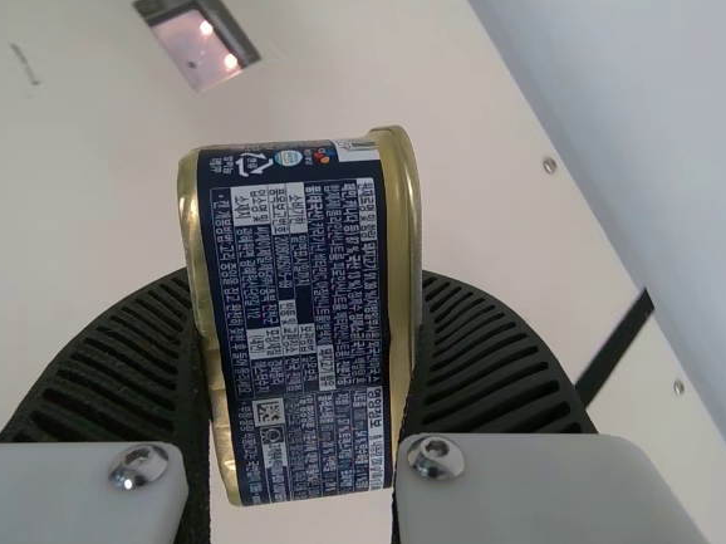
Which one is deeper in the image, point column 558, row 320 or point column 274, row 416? point column 558, row 320
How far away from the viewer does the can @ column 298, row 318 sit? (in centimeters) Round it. roughly 10 cm
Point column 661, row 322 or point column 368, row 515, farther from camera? point column 661, row 322
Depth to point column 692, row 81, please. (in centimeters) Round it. roughly 39 cm
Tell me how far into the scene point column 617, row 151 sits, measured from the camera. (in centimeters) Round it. roughly 46 cm
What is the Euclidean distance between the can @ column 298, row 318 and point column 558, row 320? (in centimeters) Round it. roughly 37 cm
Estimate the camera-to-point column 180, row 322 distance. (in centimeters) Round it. roughly 10 cm
